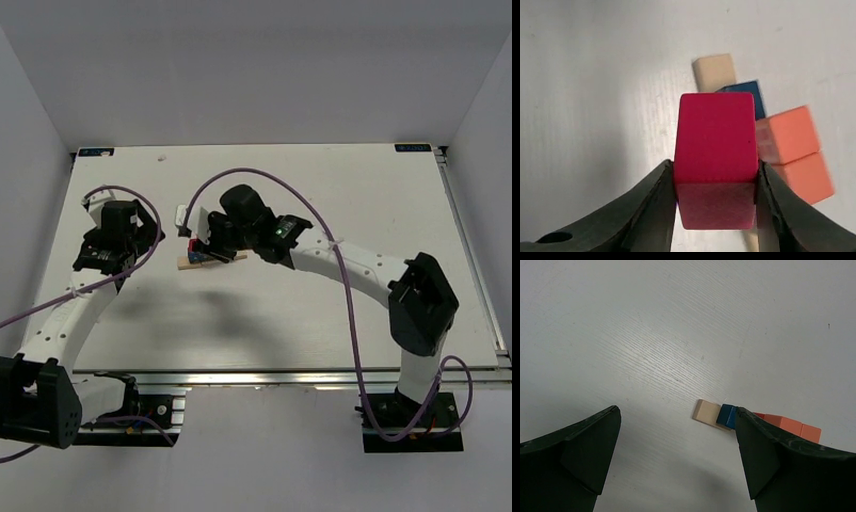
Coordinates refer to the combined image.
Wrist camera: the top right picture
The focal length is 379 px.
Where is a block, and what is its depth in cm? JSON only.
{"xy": [715, 142], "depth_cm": 13.6}
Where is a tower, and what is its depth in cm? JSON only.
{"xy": [789, 142], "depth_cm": 23.5}
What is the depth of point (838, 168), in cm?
36.6
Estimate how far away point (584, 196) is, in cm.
29.2
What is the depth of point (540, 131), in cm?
28.5
